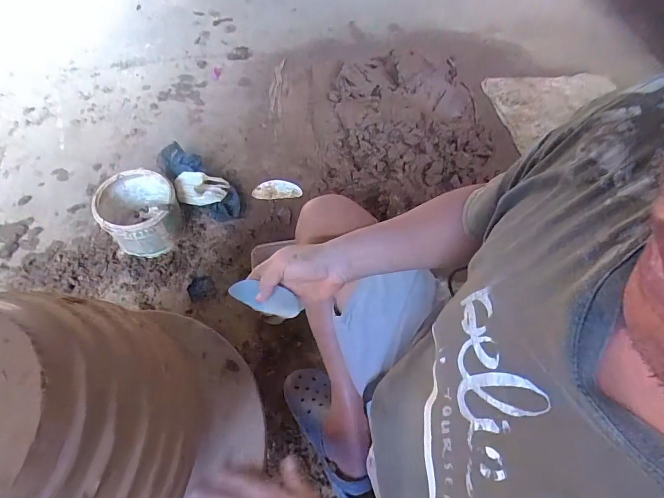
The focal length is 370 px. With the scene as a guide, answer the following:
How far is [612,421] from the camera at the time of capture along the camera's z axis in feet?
0.53

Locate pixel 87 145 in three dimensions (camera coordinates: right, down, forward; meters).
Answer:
(-0.715, -0.302, 1.089)

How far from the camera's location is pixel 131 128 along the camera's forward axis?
1138 millimetres

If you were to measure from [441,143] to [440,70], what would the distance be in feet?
1.26

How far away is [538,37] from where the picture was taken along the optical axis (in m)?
1.29

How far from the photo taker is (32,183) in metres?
1.02

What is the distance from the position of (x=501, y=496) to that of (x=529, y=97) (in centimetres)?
136.0

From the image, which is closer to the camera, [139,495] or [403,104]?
[139,495]

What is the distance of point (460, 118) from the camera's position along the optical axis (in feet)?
3.47

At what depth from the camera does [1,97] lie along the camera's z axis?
1183mm

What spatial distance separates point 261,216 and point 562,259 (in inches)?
34.45

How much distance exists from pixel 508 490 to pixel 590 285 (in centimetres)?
12.1

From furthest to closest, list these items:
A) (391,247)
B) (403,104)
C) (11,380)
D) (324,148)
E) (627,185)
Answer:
(324,148), (403,104), (391,247), (11,380), (627,185)

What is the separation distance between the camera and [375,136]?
40.53 inches

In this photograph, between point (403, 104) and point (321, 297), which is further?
point (403, 104)

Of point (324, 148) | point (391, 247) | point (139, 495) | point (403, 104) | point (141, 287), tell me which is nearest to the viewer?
point (139, 495)

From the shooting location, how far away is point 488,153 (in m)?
0.92

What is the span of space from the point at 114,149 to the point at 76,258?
361 mm

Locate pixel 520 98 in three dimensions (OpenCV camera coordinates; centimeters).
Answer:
(63.3, -50.5, 125.2)

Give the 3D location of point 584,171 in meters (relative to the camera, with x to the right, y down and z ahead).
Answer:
(0.164, -0.051, 0.243)

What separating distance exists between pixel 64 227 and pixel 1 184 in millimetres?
246

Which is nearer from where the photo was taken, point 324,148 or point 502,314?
point 502,314

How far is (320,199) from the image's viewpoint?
654 mm
